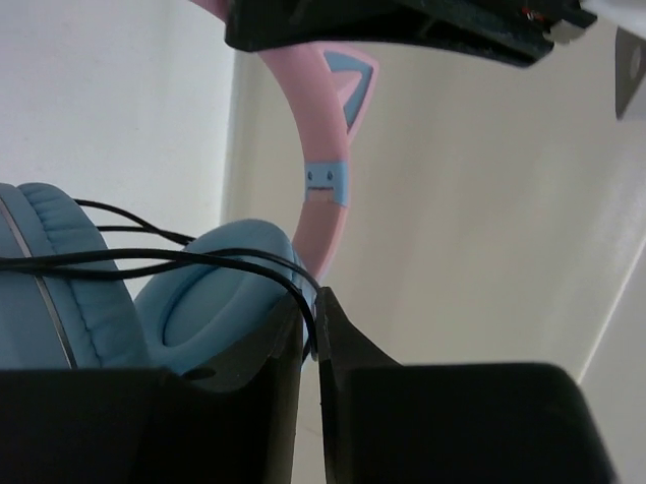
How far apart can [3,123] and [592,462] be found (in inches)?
16.45

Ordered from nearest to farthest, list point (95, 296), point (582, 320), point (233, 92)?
point (95, 296) < point (582, 320) < point (233, 92)

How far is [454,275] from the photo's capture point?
532 mm

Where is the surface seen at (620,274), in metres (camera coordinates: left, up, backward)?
(-0.342, -0.037, -0.456)

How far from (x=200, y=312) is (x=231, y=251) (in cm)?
3.0

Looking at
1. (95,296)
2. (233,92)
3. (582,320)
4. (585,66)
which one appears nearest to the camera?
(95,296)

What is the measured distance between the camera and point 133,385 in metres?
0.036

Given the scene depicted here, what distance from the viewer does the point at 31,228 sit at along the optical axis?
10.6 centimetres

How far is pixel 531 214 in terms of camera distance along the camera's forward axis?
476 mm

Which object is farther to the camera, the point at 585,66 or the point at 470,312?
the point at 470,312

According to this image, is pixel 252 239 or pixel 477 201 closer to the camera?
pixel 252 239

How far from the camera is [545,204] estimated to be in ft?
1.533

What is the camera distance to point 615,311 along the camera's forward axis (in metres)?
0.469

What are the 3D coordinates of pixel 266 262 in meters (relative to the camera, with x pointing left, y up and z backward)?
(0.024, -0.009, -0.169)

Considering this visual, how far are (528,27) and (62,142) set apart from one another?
1.293 feet

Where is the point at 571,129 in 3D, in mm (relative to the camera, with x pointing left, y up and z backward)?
(-274, 124, -440)

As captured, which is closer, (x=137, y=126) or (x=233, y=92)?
(x=137, y=126)

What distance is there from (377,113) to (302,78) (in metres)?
0.365

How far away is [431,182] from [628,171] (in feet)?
0.686

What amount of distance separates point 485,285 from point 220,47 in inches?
18.22

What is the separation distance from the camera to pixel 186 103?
0.495m

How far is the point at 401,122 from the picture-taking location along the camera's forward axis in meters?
0.512

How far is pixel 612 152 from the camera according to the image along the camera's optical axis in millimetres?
430
